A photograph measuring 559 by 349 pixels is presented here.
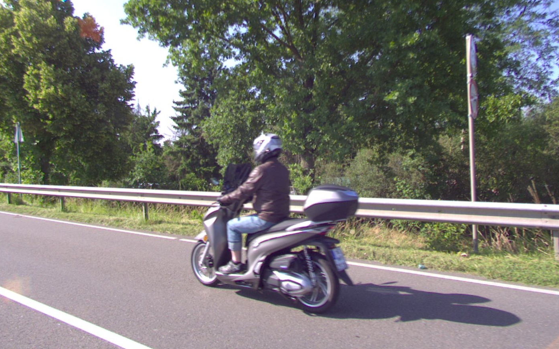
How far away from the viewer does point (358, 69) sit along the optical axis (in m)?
10.6

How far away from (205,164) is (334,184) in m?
38.0

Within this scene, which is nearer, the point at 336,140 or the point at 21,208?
the point at 336,140

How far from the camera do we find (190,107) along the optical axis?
4090 cm

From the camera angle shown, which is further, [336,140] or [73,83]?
[73,83]

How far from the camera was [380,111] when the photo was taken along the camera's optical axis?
32.1ft

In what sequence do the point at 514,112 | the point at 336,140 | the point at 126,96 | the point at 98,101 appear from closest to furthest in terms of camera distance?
the point at 336,140 → the point at 514,112 → the point at 98,101 → the point at 126,96

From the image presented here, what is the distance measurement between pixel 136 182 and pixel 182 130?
12.6 m

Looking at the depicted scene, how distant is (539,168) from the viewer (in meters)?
14.5

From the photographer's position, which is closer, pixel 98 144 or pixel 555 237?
pixel 555 237

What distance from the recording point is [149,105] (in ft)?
146

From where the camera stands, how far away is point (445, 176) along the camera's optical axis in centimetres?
1557

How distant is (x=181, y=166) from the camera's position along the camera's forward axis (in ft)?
135

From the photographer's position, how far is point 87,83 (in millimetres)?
17438

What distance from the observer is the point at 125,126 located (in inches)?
762

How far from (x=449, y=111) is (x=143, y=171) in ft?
77.4

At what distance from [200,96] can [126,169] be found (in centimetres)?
2246

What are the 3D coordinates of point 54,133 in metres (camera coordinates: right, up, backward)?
(-9.63, 1.68, -16.43)

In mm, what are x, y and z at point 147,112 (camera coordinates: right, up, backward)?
(-15245, 6944, -44812)

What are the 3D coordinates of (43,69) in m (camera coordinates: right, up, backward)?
(-9.40, 4.06, -15.18)

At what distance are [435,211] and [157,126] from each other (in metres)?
34.3

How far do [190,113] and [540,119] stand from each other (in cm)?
3233

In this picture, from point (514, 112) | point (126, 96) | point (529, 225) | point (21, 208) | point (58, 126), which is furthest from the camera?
point (126, 96)
